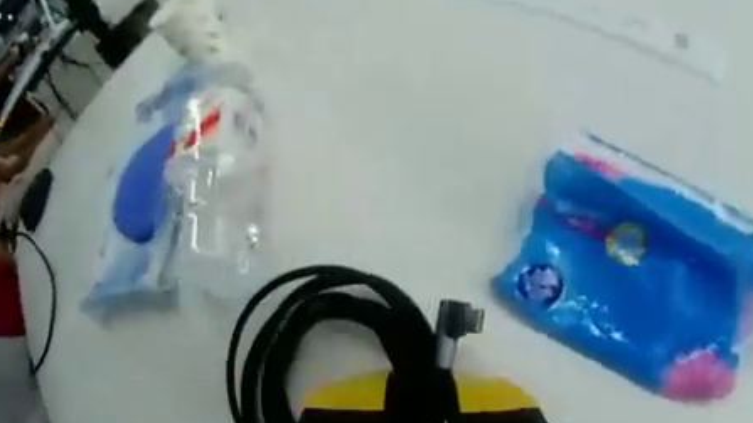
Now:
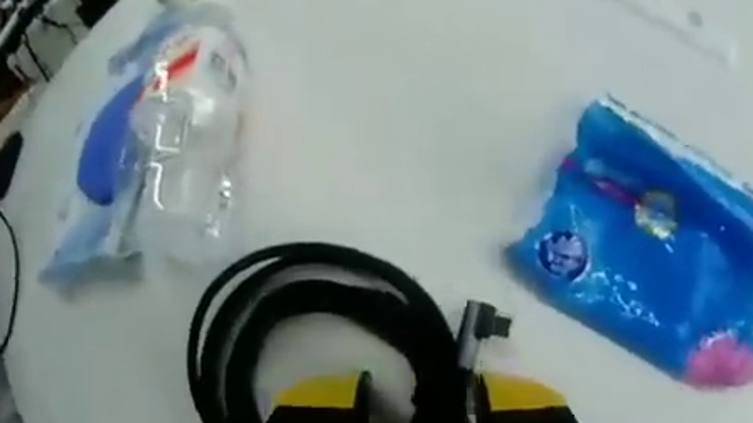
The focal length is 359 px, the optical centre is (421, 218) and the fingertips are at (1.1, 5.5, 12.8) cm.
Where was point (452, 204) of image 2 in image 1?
[445, 241]
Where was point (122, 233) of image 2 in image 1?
[160, 270]
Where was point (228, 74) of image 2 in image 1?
[249, 132]
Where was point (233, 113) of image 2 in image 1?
[256, 166]
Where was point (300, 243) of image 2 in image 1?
[321, 266]
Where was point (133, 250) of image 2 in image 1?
[172, 285]
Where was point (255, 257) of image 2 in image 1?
[282, 278]
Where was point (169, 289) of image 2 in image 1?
[205, 319]
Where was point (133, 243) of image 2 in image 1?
[171, 279]
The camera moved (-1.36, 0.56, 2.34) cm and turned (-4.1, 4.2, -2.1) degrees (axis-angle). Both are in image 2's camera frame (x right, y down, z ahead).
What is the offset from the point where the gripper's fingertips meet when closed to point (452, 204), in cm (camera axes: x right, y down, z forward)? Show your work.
Match in image 1: (445, 241)
Lens distortion: small
Without the rotation = (445, 241) rotated by (4.1, -4.2, 2.1) degrees = (418, 216)
Shift in x = 418 - 452 = -34 px
Pixels from centre = 418 - 421 = -3 px
Depth = (focal length · move right - pixels from centre · move ahead) / shift = (359 · (-1.36) - (-3) · 2.34) / (-34) = (-488.24 - (-7.02)) / (-34) = -481.22 / (-34) = 14.2 cm
Right of the camera = (x - centre x) · depth / focal length = (452 - 421) · 14.2 / 359 = 1.2 cm
Down from the camera = (y - centre y) · depth / focal length = (204 - 218) · 14.2 / 359 = -0.6 cm
Offset = (right, down, depth) - fingertips = (1.2, -0.6, 14.2) - (1.1, 5.5, 12.8) = (0.1, -6.1, 1.4) cm
Is that point where the fingertips would close? no
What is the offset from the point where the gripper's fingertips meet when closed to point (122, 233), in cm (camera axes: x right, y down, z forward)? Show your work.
Match in image 1: (160, 270)
Lens distortion: too large to triangulate
Depth ≈ 13.7 cm
Right of the camera ≈ -15.5 cm
Down from the camera ≈ 0.8 cm
Offset = (right, down, depth) - fingertips = (-15.5, 0.8, 13.7) - (1.1, 5.5, 12.8) = (-16.6, -4.7, 0.9) cm
Is that point where the fingertips would close? no
